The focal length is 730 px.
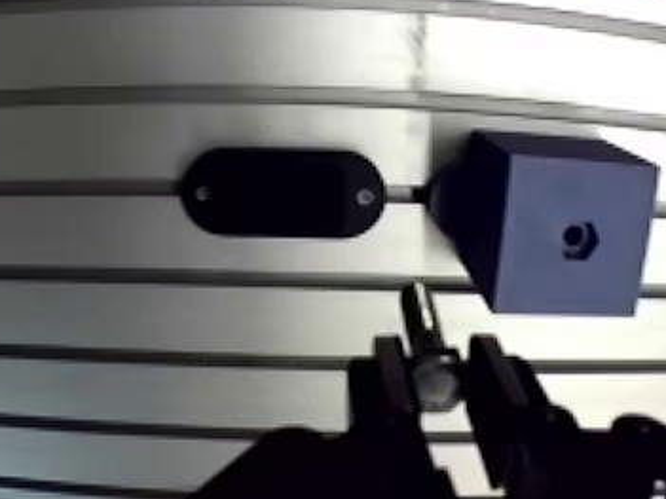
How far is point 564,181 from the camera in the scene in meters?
0.310

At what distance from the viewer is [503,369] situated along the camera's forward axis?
0.512 feet

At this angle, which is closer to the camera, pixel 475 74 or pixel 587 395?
pixel 475 74

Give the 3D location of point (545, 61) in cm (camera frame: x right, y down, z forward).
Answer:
(11.1, -9.9, 36.1)

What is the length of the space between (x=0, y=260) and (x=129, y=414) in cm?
11.9

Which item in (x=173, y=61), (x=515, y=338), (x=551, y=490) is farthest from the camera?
(x=515, y=338)

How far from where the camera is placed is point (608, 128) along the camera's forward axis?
1.227 ft

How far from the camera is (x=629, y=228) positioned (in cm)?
31.8

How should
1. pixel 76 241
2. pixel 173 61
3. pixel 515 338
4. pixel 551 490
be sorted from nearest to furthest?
pixel 551 490, pixel 173 61, pixel 76 241, pixel 515 338

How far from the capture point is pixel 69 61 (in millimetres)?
352

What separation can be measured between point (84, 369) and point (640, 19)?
371mm

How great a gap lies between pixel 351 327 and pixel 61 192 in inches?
6.96

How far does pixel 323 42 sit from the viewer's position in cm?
35.5

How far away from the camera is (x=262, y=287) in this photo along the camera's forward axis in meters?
0.396

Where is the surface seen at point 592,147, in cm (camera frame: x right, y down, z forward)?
(13.1, -5.2, 34.9)

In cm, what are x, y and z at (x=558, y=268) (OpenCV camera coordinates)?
(10.3, 0.8, 32.3)

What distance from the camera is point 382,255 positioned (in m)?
0.392

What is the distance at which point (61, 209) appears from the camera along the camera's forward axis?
376 mm

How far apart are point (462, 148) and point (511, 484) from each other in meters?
0.257

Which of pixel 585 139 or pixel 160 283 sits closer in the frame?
pixel 585 139

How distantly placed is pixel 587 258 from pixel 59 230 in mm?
273

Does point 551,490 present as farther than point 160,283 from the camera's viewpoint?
No

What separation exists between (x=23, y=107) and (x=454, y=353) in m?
0.283
